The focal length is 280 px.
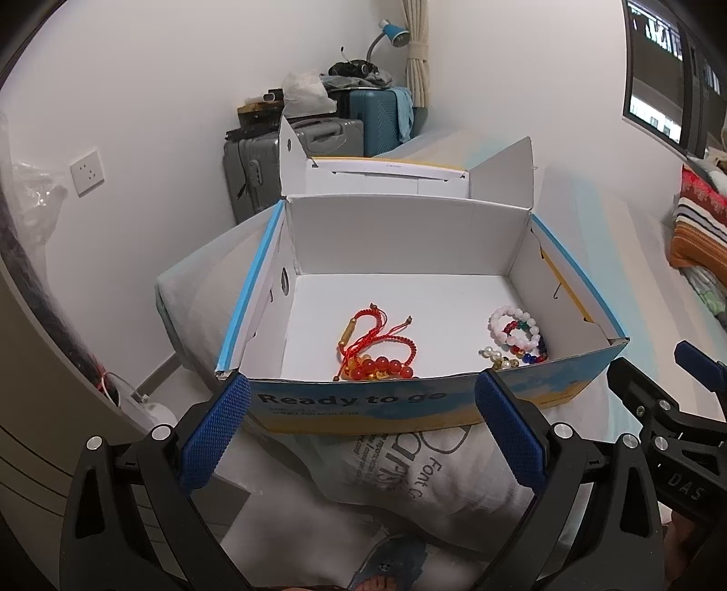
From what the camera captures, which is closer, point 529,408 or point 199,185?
point 529,408

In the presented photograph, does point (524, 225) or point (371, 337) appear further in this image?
point (524, 225)

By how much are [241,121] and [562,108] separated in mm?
1324

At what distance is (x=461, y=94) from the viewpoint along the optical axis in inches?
39.69

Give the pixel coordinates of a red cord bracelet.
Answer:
(377, 337)

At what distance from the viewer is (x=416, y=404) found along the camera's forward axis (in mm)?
186

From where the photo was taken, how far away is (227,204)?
2.774 ft

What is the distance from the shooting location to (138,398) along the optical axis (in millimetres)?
623

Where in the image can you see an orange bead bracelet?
[386,366]

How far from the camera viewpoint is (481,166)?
0.477 metres

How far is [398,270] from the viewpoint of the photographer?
0.393 m

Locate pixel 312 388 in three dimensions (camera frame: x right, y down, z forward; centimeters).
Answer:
(-2.9, 5.3, 15.9)

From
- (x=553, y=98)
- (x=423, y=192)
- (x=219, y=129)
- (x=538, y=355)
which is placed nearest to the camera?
(x=538, y=355)

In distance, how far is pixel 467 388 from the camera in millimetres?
171

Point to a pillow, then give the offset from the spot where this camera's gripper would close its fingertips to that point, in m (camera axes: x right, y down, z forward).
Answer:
(409, 482), offset (0.049, 0.151, 0.106)

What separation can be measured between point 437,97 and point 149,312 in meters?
1.525

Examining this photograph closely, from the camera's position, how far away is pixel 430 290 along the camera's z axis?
0.376 meters

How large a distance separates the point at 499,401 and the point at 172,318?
499mm

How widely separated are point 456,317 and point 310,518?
683 millimetres

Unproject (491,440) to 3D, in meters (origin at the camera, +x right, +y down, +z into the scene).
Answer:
(0.130, 0.141, 0.232)
